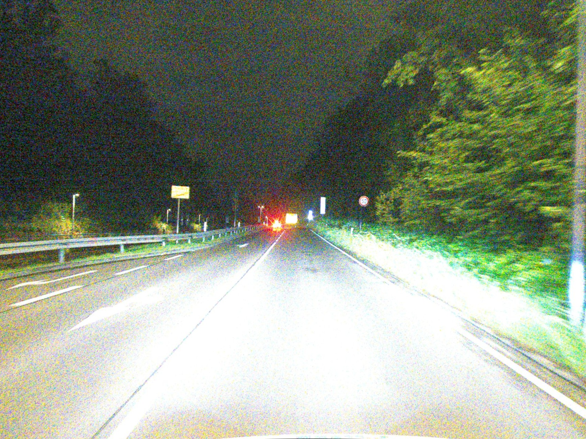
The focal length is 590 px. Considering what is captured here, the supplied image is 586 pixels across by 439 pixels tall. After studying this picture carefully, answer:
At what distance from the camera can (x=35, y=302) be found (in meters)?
11.4

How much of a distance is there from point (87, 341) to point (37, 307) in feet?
12.3

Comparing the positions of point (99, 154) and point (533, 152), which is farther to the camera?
point (99, 154)

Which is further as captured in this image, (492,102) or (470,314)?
(492,102)

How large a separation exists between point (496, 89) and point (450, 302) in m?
5.39

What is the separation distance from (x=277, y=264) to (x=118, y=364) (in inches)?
554

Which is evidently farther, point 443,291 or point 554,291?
point 443,291

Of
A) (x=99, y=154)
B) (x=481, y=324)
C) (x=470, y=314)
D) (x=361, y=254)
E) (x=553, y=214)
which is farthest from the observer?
(x=99, y=154)

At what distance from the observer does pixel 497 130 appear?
42.7 feet

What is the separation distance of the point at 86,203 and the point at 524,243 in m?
49.1

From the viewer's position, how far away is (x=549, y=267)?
9076 millimetres

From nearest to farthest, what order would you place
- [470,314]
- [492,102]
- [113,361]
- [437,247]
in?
[113,361] < [470,314] < [492,102] < [437,247]

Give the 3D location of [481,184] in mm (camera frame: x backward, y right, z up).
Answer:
(-12795, 4111, 721)

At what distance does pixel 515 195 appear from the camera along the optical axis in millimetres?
12162

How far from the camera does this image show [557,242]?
1020 cm

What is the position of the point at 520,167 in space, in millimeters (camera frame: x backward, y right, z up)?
(-11566, 4512, 975)

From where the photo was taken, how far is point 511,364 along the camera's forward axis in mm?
6329

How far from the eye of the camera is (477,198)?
1265 cm

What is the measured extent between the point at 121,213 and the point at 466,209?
57417 mm

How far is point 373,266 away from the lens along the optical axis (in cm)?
1965

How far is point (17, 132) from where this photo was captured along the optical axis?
5957cm

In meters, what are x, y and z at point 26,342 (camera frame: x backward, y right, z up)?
(-7.52, -3.33, -1.46)

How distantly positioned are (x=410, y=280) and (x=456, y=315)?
4.78 m
